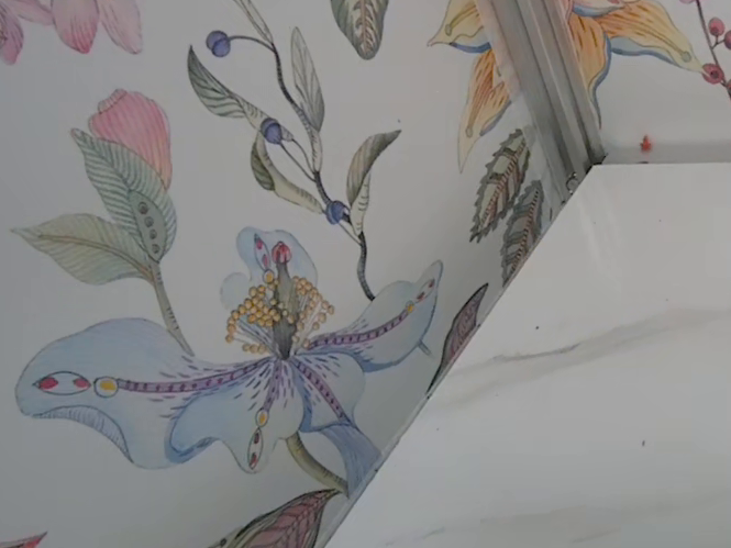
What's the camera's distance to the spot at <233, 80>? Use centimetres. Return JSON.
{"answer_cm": 38.8}
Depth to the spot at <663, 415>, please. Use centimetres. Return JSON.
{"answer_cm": 32.0}
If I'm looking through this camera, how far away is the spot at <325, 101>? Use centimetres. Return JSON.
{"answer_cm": 42.4}
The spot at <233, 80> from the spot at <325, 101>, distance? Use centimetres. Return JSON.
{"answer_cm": 5.6}
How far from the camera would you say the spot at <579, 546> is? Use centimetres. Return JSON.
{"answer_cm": 29.5}
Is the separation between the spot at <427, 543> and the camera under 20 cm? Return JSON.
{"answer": false}
